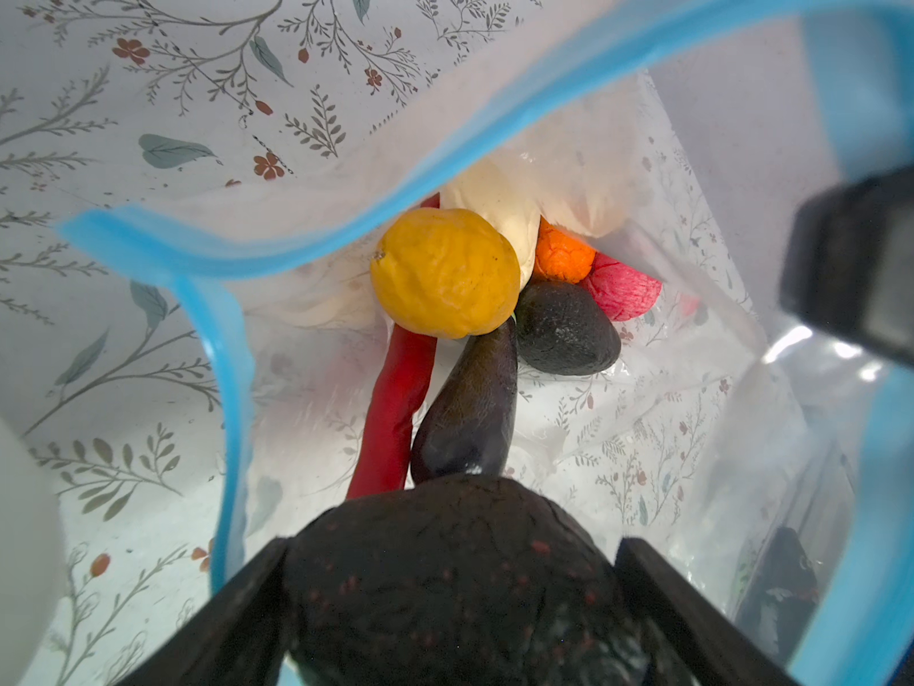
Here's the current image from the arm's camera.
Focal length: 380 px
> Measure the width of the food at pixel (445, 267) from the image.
7.6 centimetres.
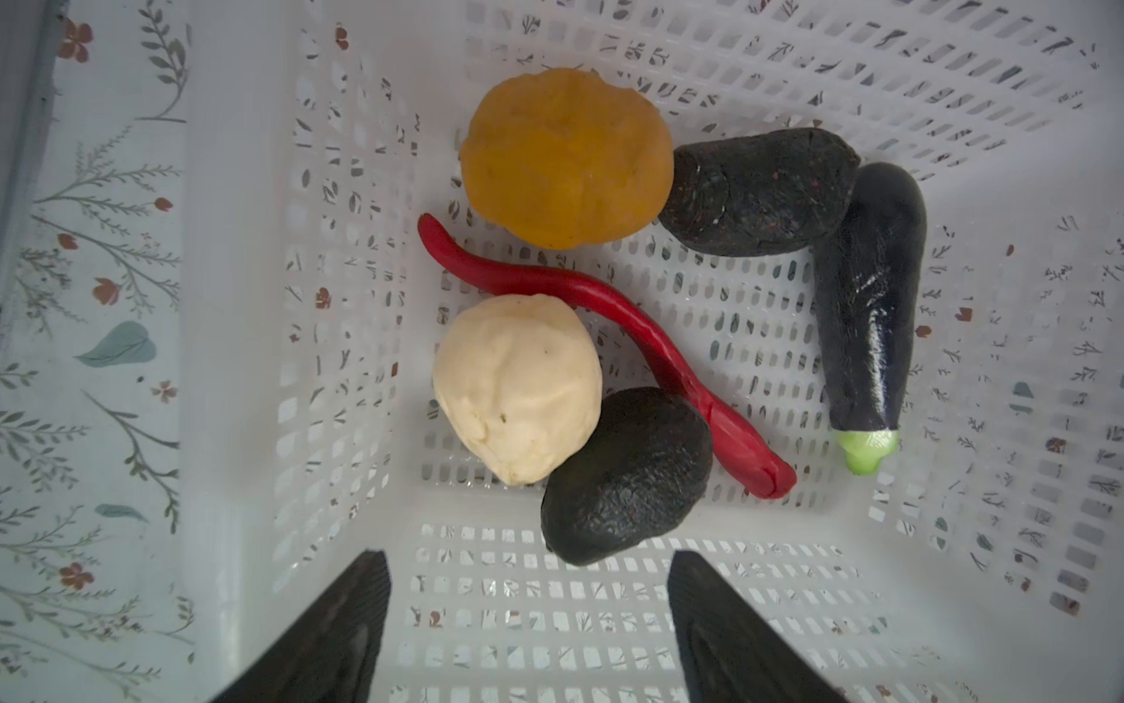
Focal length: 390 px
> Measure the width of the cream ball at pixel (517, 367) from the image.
6.3 centimetres.
